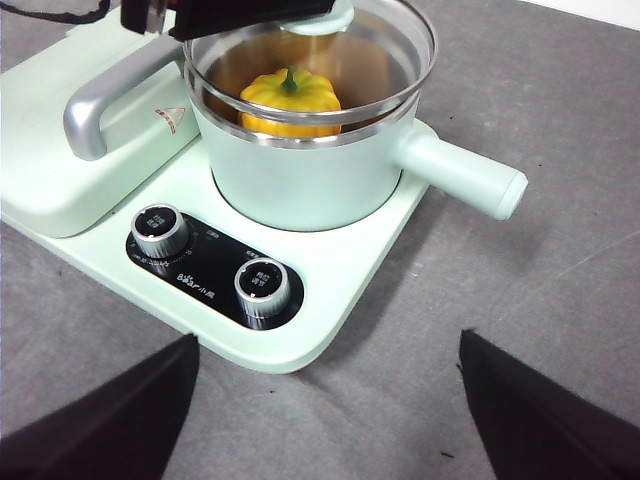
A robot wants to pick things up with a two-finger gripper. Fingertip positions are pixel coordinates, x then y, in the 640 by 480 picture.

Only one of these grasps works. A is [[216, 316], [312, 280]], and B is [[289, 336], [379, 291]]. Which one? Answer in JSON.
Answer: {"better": "A", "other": "misses"}

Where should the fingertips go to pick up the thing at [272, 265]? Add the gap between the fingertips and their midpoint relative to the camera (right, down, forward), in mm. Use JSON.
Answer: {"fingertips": [[224, 276], [301, 315]], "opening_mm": 59, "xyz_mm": [-42, 36, 287]}

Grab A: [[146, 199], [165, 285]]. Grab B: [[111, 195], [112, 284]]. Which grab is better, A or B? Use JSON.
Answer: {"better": "A", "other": "misses"}

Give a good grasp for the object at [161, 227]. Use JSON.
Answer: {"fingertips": [[152, 201], [182, 274]]}

